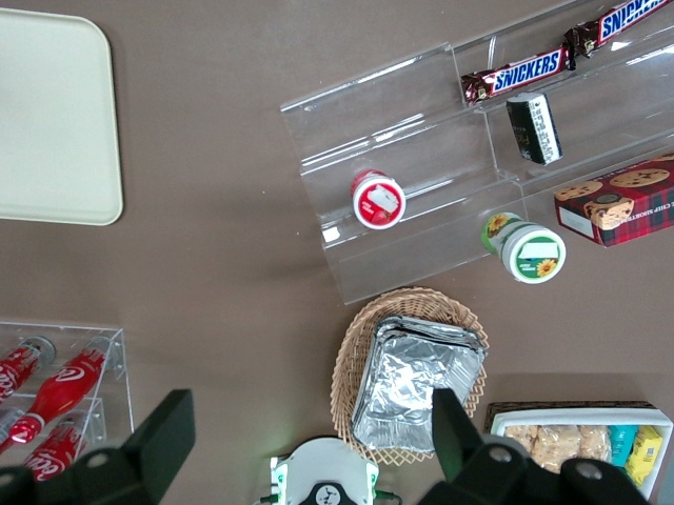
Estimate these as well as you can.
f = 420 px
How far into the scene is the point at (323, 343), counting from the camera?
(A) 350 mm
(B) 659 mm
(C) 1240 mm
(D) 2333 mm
B
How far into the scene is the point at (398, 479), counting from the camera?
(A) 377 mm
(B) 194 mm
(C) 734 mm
C
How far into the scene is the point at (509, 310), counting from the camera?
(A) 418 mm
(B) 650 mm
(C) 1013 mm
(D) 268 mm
B
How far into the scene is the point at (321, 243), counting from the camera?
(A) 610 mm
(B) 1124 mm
A
